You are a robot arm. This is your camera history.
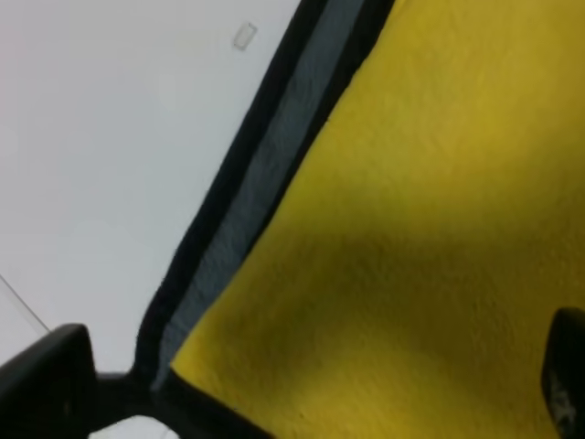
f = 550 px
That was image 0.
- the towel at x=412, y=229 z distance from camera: 6 inches
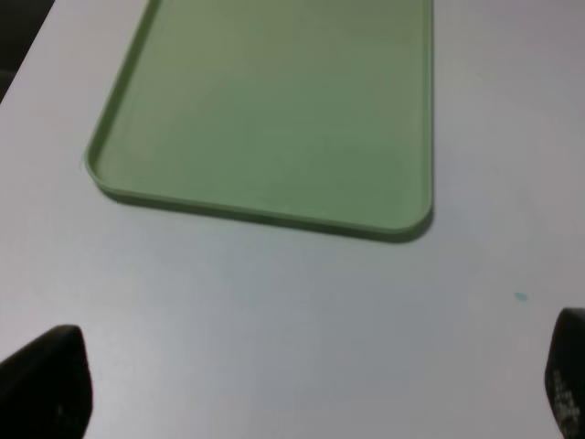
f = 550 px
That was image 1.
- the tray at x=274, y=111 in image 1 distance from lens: 18 inches
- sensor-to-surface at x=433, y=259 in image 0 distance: 6 inches
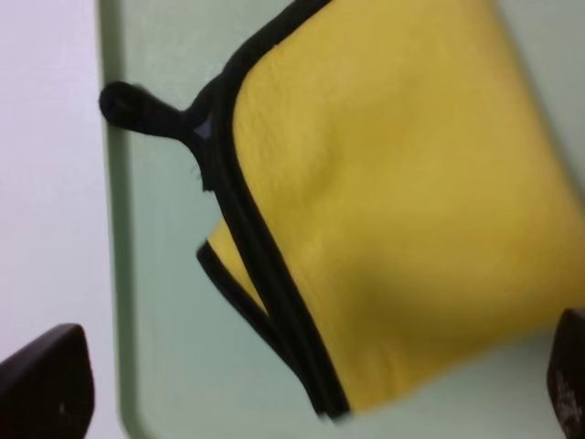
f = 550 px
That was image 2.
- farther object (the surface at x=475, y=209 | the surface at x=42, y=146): the surface at x=42, y=146
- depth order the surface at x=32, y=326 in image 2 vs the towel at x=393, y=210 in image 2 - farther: the surface at x=32, y=326 in image 2
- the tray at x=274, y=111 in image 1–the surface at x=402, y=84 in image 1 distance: 5 inches
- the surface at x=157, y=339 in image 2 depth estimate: 12 inches
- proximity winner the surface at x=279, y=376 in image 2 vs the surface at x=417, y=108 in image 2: the surface at x=417, y=108 in image 2
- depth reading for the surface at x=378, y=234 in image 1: 16 inches
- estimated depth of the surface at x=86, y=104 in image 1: 18 inches
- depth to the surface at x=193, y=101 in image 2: 10 inches
